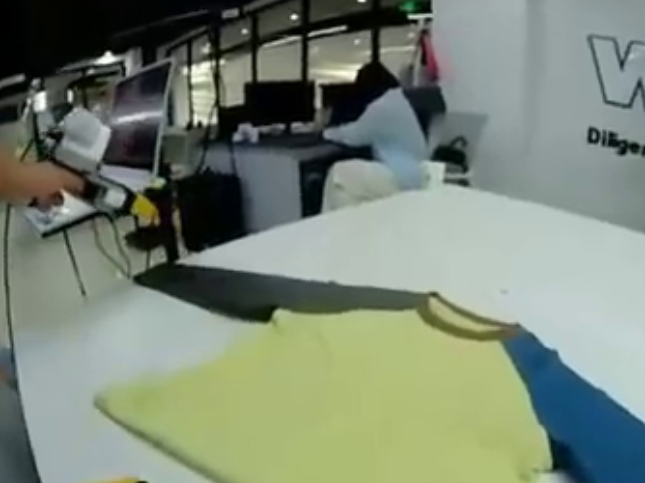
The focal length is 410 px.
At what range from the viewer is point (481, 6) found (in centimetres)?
222.0

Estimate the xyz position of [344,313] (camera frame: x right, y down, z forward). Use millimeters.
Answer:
(27, 88, 494)

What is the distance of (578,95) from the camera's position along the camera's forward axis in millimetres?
2134

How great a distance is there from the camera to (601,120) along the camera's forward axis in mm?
2063

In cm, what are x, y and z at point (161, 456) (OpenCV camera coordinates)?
(-14.0, 17.2, 28.8)

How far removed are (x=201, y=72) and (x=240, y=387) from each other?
20.933ft

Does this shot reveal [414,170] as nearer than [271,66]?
Yes

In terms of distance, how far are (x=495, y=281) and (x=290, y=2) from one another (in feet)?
15.745

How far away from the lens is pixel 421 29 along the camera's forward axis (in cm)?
246.9

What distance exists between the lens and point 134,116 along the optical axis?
2.583ft

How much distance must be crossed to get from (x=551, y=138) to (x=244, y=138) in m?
2.063

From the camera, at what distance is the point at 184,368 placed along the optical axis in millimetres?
406

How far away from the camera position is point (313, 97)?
3133mm

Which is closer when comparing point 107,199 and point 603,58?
point 107,199

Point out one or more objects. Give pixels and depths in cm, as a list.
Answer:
- white table (632, 315): 45.4 cm
- yellow T-shirt (352, 422): 32.0 cm

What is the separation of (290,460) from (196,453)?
0.081 meters

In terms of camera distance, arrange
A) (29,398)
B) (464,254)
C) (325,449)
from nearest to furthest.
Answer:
(325,449), (29,398), (464,254)

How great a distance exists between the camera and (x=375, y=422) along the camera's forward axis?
1.044 feet
